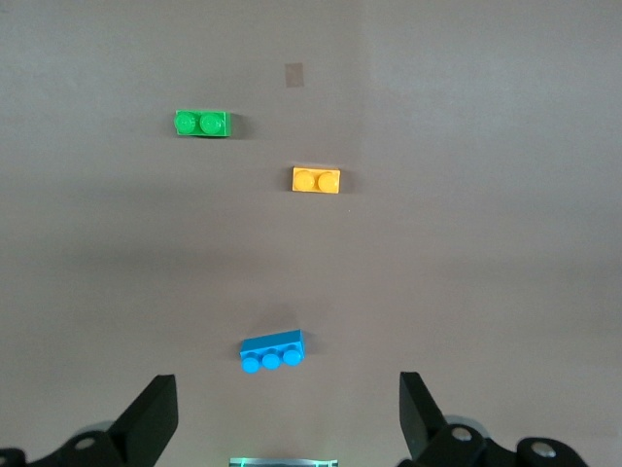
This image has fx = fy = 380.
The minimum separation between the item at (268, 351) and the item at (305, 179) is 220 mm.
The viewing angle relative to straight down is 14°.
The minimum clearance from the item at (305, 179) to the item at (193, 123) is 93 mm.
